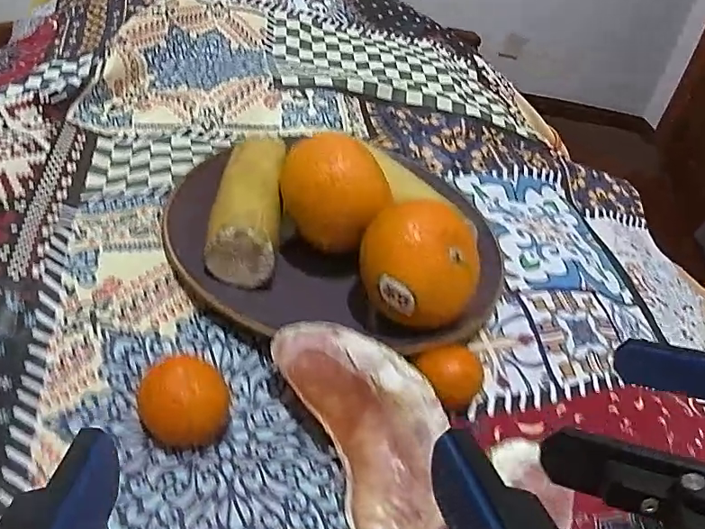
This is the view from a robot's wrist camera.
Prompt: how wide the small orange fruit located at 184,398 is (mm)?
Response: 36 mm

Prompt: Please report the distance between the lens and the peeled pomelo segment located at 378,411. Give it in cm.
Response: 20.7 cm

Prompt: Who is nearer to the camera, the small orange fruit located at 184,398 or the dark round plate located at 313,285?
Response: the small orange fruit

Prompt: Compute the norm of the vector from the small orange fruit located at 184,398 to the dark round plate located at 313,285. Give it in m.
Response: 0.113 m

